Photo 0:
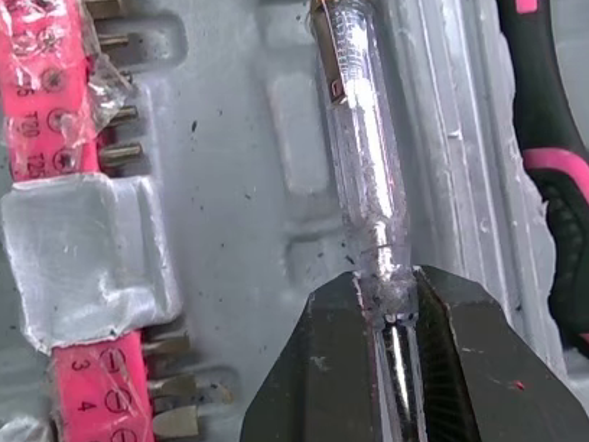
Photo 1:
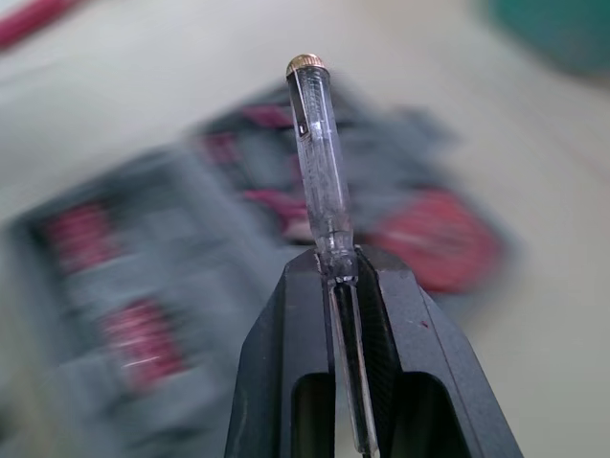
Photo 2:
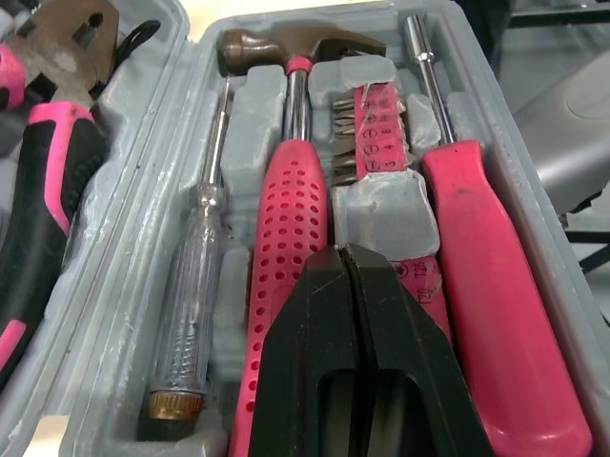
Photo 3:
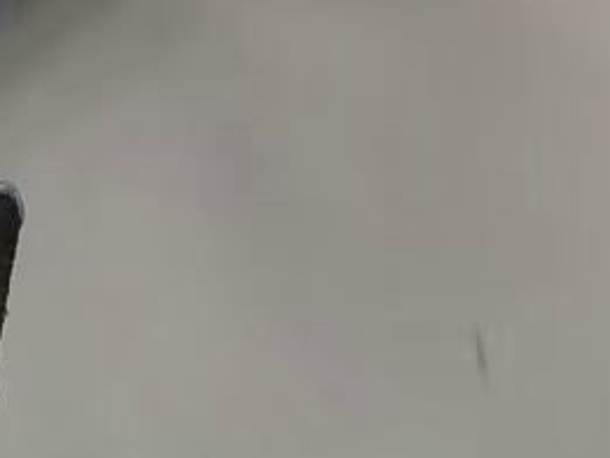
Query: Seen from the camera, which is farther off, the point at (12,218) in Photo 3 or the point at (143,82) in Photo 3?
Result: The point at (143,82) in Photo 3.
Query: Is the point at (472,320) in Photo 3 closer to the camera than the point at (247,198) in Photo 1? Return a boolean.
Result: True
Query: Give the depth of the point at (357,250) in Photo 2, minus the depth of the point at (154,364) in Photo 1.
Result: -0.092 m.
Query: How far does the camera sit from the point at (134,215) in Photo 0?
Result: Roughly 0.113 m.
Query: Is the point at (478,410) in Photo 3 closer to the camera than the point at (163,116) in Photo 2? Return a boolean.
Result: False
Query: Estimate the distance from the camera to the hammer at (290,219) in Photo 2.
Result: Roughly 0.109 m.
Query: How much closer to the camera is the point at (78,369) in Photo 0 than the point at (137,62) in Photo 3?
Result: 0.112 m.
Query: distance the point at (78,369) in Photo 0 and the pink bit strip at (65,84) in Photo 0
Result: Roughly 0.054 m.
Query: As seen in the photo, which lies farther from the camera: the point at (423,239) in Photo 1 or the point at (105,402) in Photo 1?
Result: The point at (423,239) in Photo 1.
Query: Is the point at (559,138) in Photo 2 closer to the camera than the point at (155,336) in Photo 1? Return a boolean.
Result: False
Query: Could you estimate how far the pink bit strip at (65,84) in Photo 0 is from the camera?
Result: Roughly 0.111 m.
